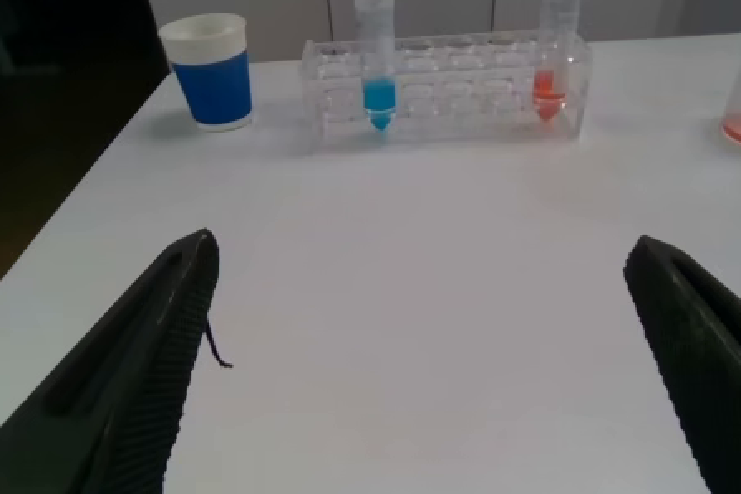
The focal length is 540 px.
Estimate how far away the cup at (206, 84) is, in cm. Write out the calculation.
Physical span ~ 10.5 cm
Endpoints: (201, 16), (210, 130)
Apparent span = sqrt((210 - 201)**2 + (130 - 16)**2) = 114 px
Depth = focal length * physical span / apparent span = 540 * 10.5 / 114 = 49.7 cm
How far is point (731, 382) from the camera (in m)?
0.08
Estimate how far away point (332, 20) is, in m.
1.29
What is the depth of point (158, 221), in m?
0.41
